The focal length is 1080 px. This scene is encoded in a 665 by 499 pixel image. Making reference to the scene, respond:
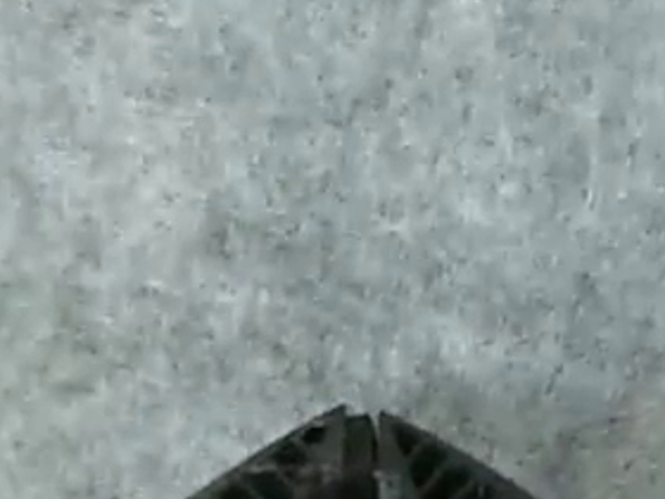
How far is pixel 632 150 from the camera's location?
0.445 feet

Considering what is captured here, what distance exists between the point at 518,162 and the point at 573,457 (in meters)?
0.038

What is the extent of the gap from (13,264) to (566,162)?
0.070 m

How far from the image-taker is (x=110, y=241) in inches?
5.39

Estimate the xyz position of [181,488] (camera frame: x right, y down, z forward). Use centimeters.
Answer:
(-1.8, 2.9, 13.4)

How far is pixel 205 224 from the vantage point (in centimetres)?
13.7

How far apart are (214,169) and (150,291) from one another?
0.017 meters

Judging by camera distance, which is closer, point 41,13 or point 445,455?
point 445,455

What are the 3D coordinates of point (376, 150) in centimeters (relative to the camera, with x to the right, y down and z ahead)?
(0.6, -1.2, 13.7)

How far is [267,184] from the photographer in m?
0.137

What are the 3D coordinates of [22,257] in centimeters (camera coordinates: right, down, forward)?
(-3.8, 0.1, 13.7)

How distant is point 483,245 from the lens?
5.33 inches

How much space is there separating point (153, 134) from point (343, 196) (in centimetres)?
2.5

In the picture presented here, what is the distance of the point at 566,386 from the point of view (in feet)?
0.439

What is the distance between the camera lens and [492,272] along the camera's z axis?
135 millimetres

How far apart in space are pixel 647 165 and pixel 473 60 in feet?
0.085

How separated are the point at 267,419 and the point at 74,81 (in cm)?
4.8

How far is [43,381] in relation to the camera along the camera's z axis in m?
0.136

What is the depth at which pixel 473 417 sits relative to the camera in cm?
13.4
